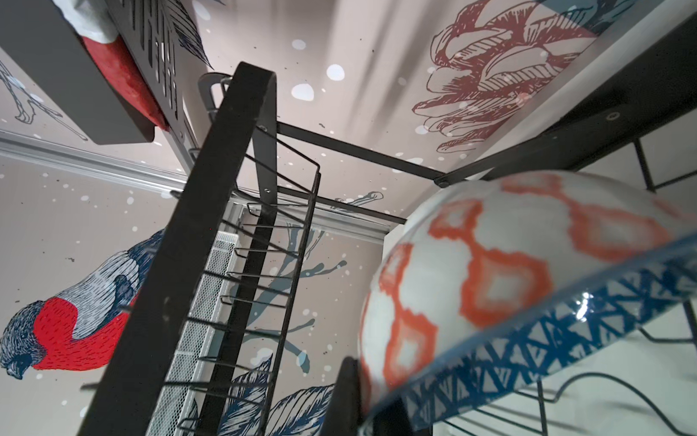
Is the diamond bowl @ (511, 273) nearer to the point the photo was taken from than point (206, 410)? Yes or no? Yes.
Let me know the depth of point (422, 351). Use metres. About 0.062 metres.
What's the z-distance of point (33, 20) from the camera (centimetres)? That's 14.7 centimetres.
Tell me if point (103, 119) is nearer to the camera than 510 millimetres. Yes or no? Yes.
